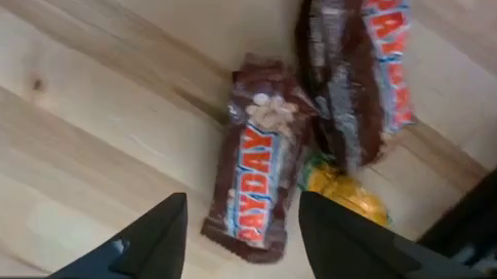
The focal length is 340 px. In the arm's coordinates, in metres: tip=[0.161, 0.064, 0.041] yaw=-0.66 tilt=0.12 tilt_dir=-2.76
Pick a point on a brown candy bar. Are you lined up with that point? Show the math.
Brown candy bar: pixel (271, 108)
Spot straight below the gripper: (252, 168)
Error right in the image ≈ 0.006 m
Error up in the image ≈ 0.023 m
Image right, in the arm's axes = (cos(yaw), sin(yaw)) = (cos(-0.66), sin(-0.66)) = (0.790, -0.613)
Image up, in the arm's axes = (-sin(yaw), cos(yaw)) = (0.613, 0.790)
Move = error right × image right + error up × image up = 0.006 × (0.790, -0.613) + 0.023 × (0.613, 0.790) = (0.019, 0.014) m
Goal = tip + move = (0.161, 0.064) + (0.019, 0.014) = (0.180, 0.078) m
Distance to move = √(0.019² + 0.014²) = 0.024 m
Lined up (within 0.02 m)? 0.024 ≥ 0.02, so no
